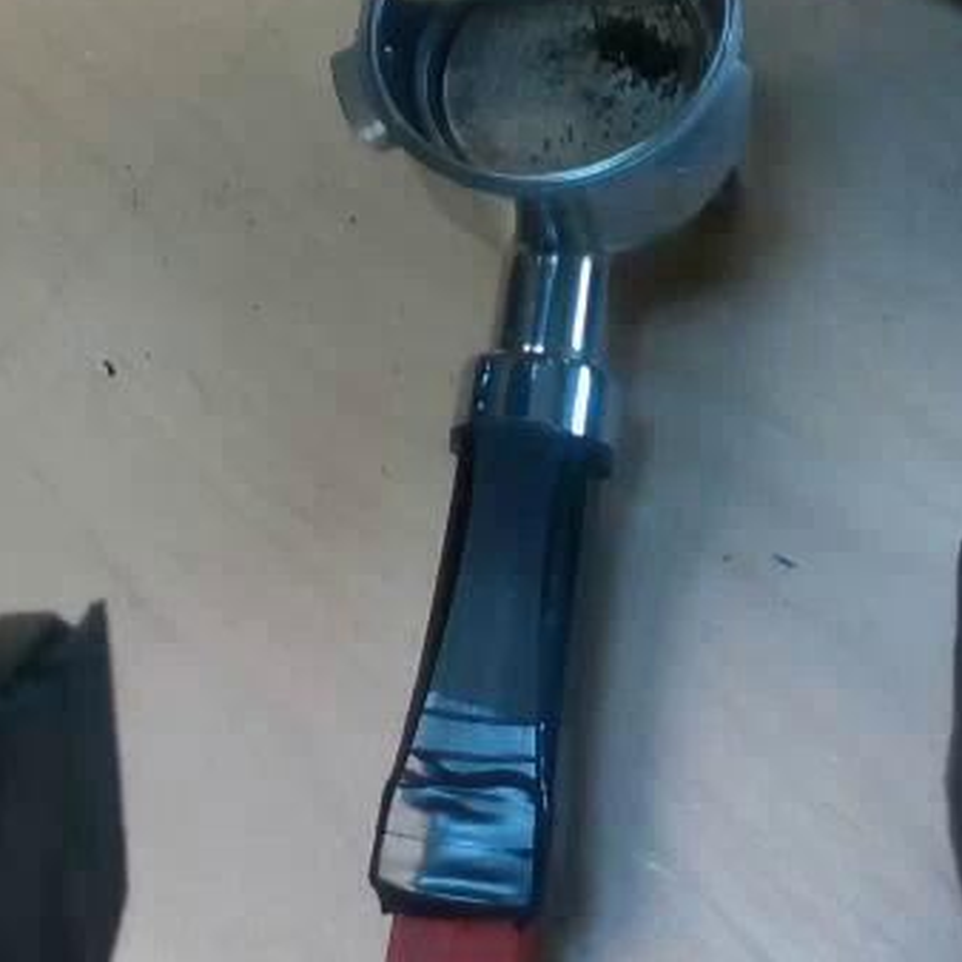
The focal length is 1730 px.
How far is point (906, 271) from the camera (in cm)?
30.2
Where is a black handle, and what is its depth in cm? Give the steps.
Location: (468, 792)
Endpoints: (422, 661), (562, 684)
Size in the image = √((562 − 422)² + (684 − 661)²) = 142 px
Real size ≈ 2.1 cm
Depth = focal length × real size ÷ size in the image = 1730 × 2.1 ÷ 142 = 25.6 cm
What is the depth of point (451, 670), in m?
0.253
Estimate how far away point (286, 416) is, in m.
0.312
